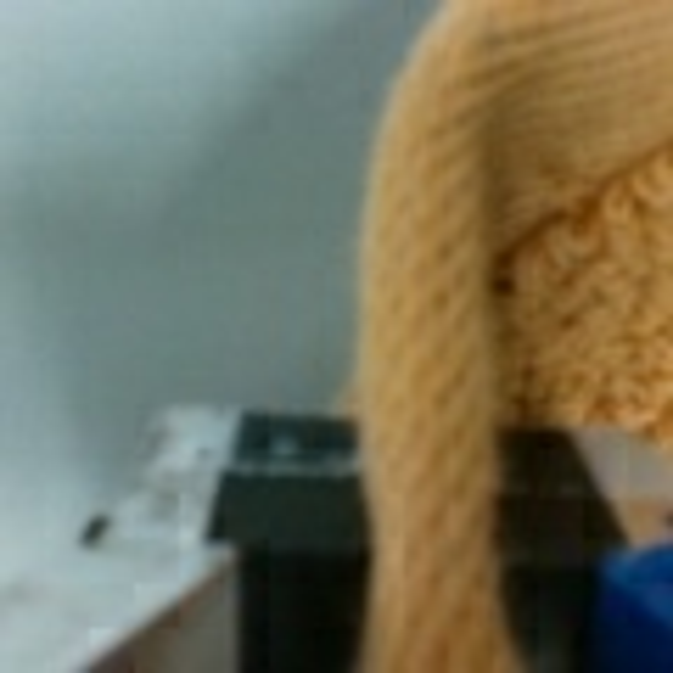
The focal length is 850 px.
A string stretched from point 154,288 to point 176,171 would measure 1.5 cm.
From where the picture was taken, point 154,288 is about 11.0 cm away.
Seen from the camera, point 109,92 lies at a depth of 10.8 cm.
Along the camera's viewing axis, point 176,171 is 10.9 cm out.
From where the picture was taken, point 47,193 is about 10.9 cm away.
